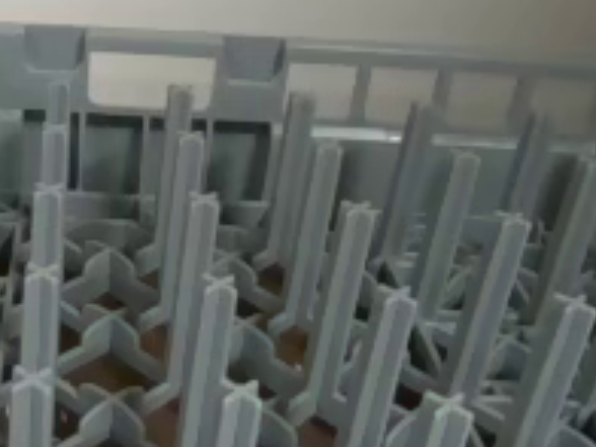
What is the depth value of the grey rack at pixel (366, 427)?
32.9 cm

Could you estimate how far the spot at pixel (104, 77) is from the camera?
50.0 cm

How far back from the lens is the spot at pixel (62, 168)?
45.7 cm

How far off is the spot at pixel (408, 266) from the spot at pixel (126, 214)?
13.7 cm

From where this photo was taken, how far away is the spot at pixel (579, 439)?
38.5 cm

Estimate, in the real 3D scene, the distance from the spot at pixel (104, 77) to the grey rack at pixel (366, 427).
25.2 cm

